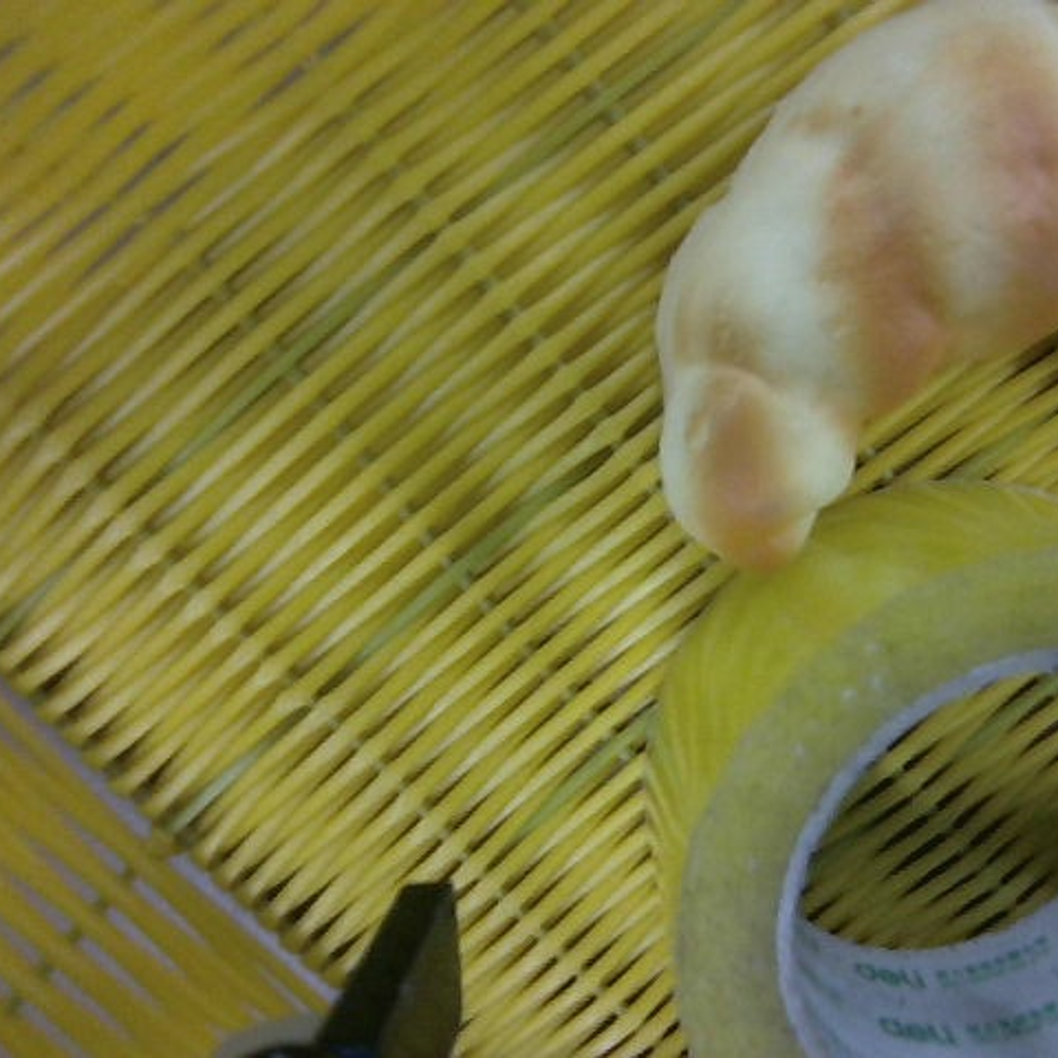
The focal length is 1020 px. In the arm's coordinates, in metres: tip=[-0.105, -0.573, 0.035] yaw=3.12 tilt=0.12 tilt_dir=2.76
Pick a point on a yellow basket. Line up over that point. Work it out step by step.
Yellow basket: pixel (340, 578)
Spot straight below the gripper: (761, 900)
Error right in the image ≈ -0.067 m
Error up in the image ≈ 0.050 m
Image right, in the arm's axes = (cos(yaw), sin(yaw)) = (cos(3.12), sin(3.12)) = (-1.000, 0.022)
Image up, in the arm's axes = (-sin(yaw), cos(yaw)) = (-0.022, -1.000)
Move = error right * image right + error up * image up = -0.067 * (-1.000, 0.022) + 0.050 * (-0.022, -1.000) = (0.066, -0.051) m
Target = tip + move = (-0.105, -0.573) + (0.066, -0.051) = (-0.039, -0.624) m
Length of the move = sqrt(0.066^2 + (-0.051)^2) = 0.083 m
Lined up before the move (within 0.02 m)? 0.083 >= 0.02, so no
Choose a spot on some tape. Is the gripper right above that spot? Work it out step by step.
Tape: pixel (929, 596)
Spot straight below the gripper: (761, 900)
Error right in the image ≈ 0.019 m
Error up in the image ≈ 0.052 m
Image right, in the arm's axes = (cos(yaw), sin(yaw)) = (cos(3.12), sin(3.12)) = (-1.000, 0.022)
Image up, in the arm's axes = (-sin(yaw), cos(yaw)) = (-0.022, -1.000)
Move = error right * image right + error up * image up = 0.019 * (-1.000, 0.022) + 0.052 * (-0.022, -1.000) = (-0.020, -0.052) m
Target = tip + move = (-0.105, -0.573) + (-0.020, -0.052) = (-0.125, -0.625) m
Length of the move = sqrt((-0.020)^2 + (-0.052)^2) = 0.056 m
Lined up (within 0.02 m)? 0.056 >= 0.02, so no
